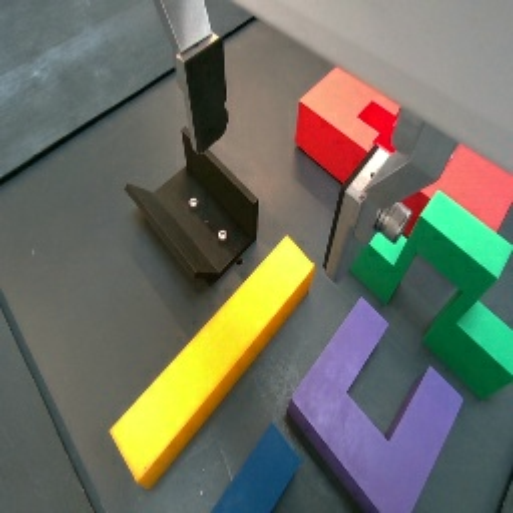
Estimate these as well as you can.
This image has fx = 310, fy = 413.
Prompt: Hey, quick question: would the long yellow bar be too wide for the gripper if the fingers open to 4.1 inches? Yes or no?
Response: No

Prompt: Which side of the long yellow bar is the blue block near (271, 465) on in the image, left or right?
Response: Right

